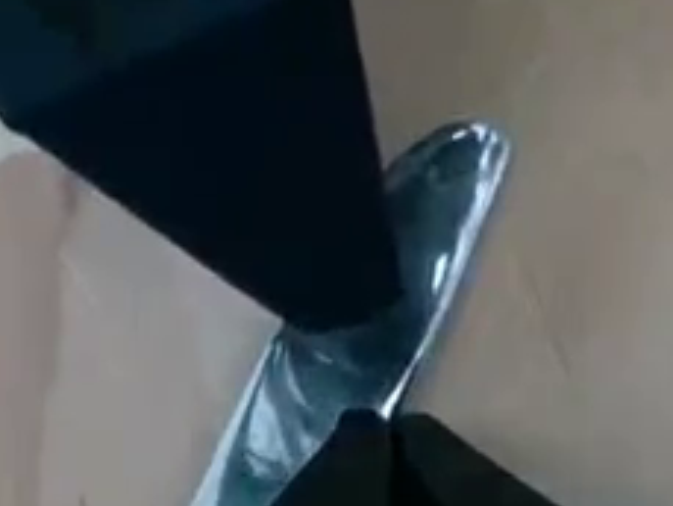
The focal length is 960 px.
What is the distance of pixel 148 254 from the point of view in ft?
0.390

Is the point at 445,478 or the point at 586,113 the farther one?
the point at 586,113

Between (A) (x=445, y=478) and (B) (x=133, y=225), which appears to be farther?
(B) (x=133, y=225)

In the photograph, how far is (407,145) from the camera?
11.4 centimetres

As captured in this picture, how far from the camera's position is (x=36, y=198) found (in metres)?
0.129

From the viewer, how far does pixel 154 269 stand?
118 mm

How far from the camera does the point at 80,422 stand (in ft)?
0.382

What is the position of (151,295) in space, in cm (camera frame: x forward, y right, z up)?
(11.7, -2.3, -0.5)

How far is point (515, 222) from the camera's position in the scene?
10.8cm

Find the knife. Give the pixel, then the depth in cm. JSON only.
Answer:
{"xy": [371, 372], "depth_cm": 10.6}

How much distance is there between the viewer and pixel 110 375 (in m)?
0.116

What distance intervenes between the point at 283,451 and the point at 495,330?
2.7 cm

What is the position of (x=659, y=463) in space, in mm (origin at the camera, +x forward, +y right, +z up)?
(96, 33, -21)

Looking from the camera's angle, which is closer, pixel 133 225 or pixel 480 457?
pixel 480 457

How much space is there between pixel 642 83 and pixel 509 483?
0.049m

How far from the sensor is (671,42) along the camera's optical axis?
10.7 centimetres

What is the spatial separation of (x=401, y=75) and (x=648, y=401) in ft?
0.156

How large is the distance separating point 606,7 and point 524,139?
0.018 metres
